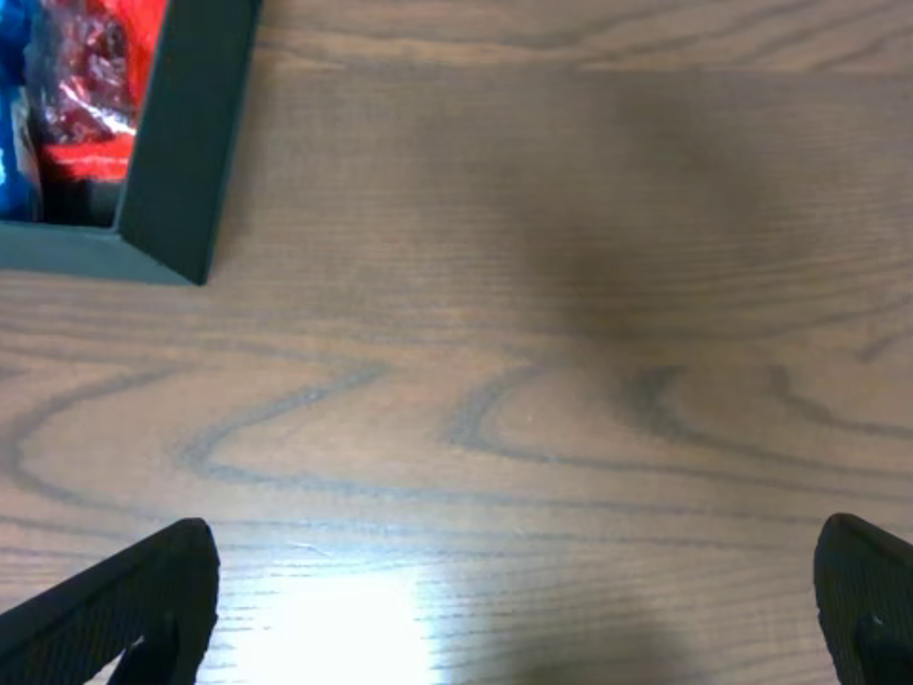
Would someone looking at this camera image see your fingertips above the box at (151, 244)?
No.
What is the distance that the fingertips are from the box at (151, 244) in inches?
The box is 9.8 inches away.
